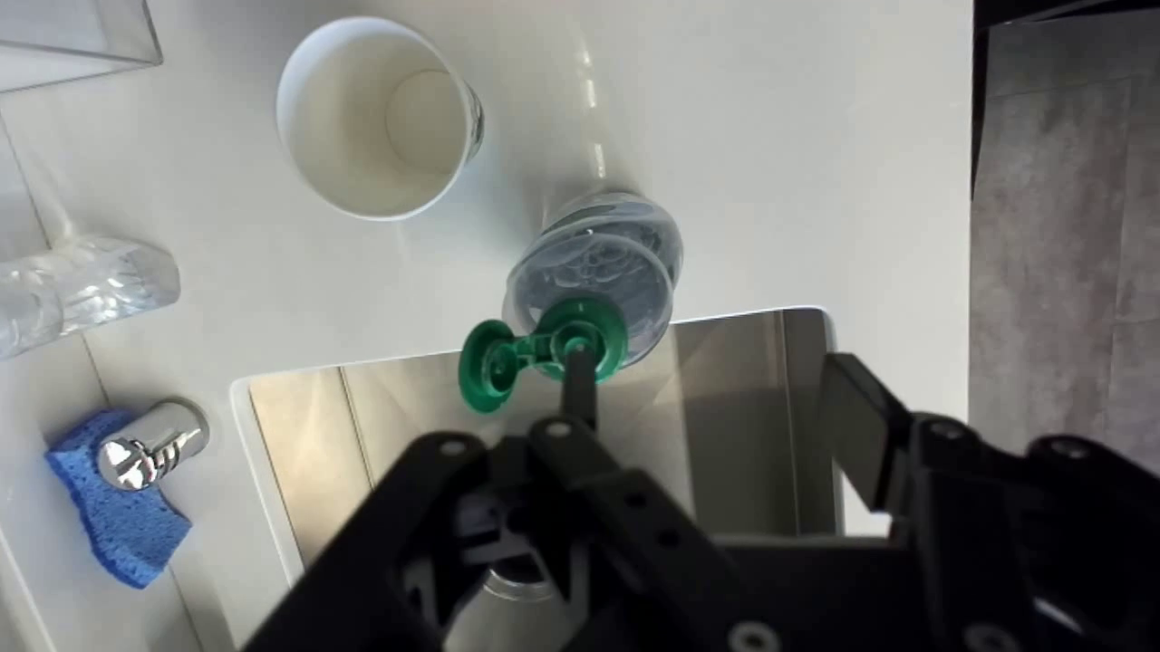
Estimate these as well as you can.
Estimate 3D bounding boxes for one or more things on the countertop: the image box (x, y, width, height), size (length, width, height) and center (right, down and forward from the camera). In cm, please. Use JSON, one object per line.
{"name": "white paper cup", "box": [276, 17, 207, 204], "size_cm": [8.3, 8.3, 10.9], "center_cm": [-9.5, -10.8, 35.6]}

